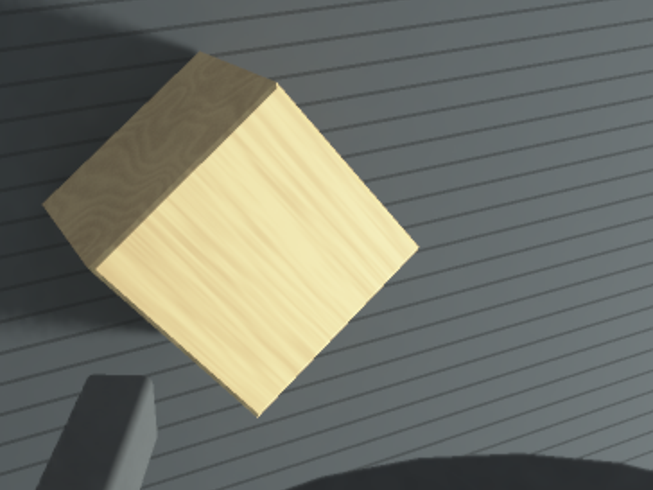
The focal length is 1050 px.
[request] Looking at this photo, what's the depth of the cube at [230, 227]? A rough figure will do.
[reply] Estimated at 237 millimetres.
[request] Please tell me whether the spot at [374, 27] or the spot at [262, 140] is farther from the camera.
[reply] The spot at [374, 27].
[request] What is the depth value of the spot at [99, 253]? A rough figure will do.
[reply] Somewhere near 229 millimetres.
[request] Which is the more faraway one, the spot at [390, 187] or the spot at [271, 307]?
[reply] It's the spot at [390, 187].
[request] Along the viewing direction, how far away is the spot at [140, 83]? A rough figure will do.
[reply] That's 279 millimetres.
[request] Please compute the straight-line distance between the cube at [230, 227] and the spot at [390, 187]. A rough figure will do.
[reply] 92 millimetres
